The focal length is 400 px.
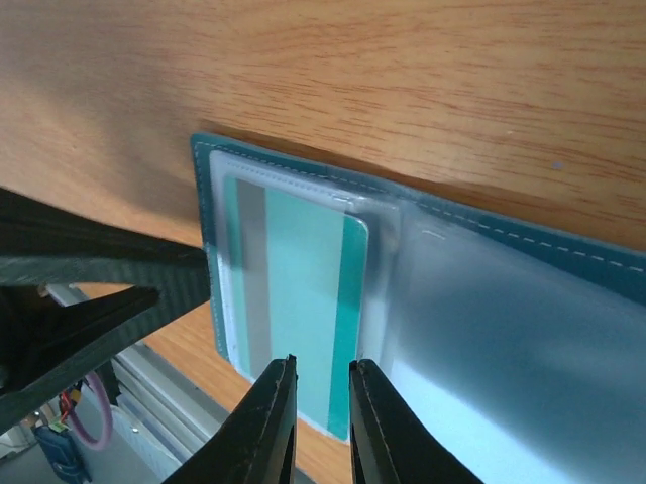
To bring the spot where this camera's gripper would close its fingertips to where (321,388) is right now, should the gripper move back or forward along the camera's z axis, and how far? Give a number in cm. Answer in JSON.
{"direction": "forward", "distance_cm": 3.7}

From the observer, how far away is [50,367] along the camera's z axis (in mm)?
118

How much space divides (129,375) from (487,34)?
32.9cm

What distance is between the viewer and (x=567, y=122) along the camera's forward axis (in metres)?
0.07

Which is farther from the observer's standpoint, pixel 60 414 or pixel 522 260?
pixel 60 414

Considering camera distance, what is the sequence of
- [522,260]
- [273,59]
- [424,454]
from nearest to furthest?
[424,454] → [522,260] → [273,59]

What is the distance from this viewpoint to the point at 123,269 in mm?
114

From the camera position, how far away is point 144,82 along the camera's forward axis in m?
0.15

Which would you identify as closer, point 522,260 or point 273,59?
point 522,260

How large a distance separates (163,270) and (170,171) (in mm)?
60

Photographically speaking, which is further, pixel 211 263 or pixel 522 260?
pixel 211 263

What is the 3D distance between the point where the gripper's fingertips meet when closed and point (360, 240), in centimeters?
3.6

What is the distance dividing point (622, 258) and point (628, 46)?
0.04 metres

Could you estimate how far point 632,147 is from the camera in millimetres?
68

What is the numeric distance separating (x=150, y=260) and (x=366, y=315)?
0.07 meters

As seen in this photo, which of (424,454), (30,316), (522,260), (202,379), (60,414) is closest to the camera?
(424,454)

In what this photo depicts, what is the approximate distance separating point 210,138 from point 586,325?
12.0 centimetres

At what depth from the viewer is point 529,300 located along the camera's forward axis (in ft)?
0.27

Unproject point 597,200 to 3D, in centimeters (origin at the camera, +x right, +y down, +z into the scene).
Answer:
(5.2, -0.7, 7.4)

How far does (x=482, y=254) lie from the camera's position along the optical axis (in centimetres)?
8.4

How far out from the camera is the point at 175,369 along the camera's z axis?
272mm

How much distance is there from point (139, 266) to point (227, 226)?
3.2 centimetres

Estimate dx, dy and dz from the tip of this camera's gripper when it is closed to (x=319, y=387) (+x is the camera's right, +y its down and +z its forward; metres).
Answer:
(-0.001, 0.016, 0.038)

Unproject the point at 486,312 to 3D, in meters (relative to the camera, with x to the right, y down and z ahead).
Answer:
(0.037, 0.016, 0.087)

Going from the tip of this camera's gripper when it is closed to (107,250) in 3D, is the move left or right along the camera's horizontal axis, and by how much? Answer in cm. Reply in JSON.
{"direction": "left", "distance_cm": 6.2}

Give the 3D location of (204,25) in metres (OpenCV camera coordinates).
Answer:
(-0.036, -0.066, 0.121)

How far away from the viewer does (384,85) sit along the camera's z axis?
3.63 inches
